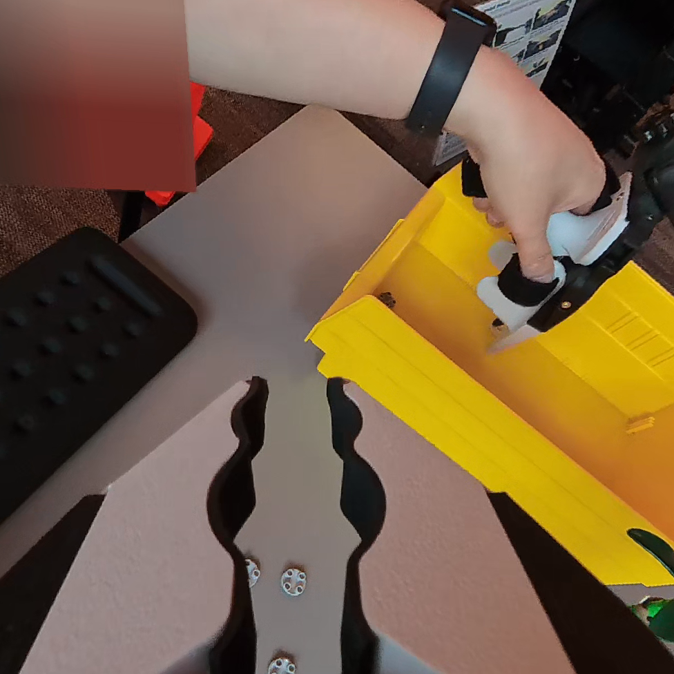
Prompt: which of the spot at (194,398) and the spot at (273,599) does the camera see from farther away
Response: the spot at (194,398)

Prompt: In three-dimensional space, how far apart are the spot at (139,416) and the spot at (541,345)?
Response: 0.366 m

Prompt: How far does the camera sit from the spot at (284,654)?
Response: 0.291 m

Prompt: Report the depth value at the spot at (139,416).
Response: 0.332 m

Prompt: What distance is there between the spot at (284,654) and the spot at (284,446)?
Response: 0.129 m

